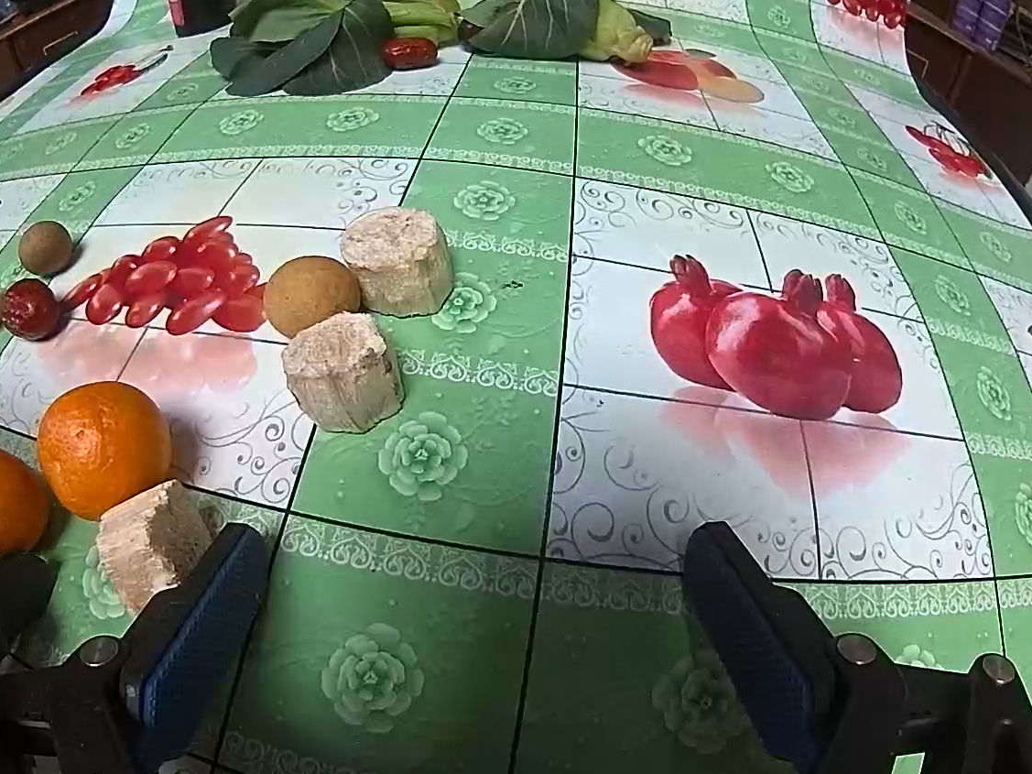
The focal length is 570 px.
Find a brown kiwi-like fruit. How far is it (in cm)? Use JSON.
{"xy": [307, 289], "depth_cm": 13.6}
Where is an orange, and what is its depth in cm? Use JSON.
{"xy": [103, 447], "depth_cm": 10.2}
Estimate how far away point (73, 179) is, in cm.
22.2
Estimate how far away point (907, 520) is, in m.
0.114
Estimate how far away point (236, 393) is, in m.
0.142
